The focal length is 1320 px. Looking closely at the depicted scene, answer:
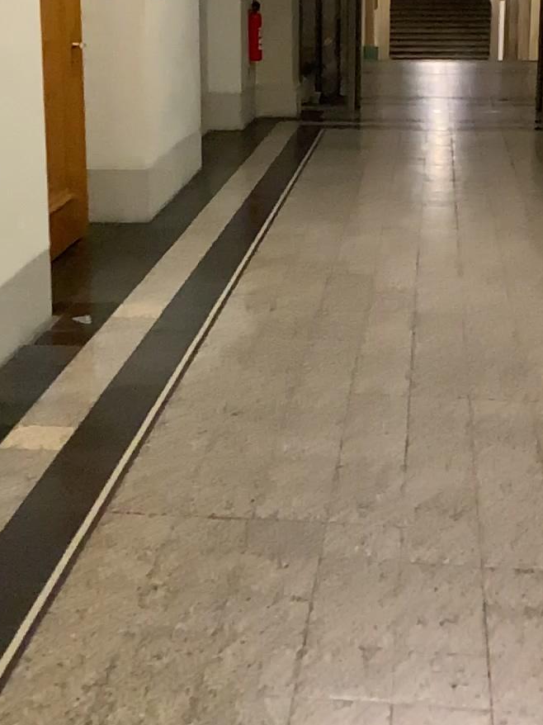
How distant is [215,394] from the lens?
4.48 meters

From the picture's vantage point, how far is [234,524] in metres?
3.58

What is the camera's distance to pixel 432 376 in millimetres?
4655

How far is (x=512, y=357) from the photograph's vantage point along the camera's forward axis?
482 centimetres

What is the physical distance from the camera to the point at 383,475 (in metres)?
3.87

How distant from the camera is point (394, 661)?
2.95 meters

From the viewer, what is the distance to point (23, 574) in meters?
3.33

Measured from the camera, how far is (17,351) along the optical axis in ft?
16.0

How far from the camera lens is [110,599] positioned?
10.5ft
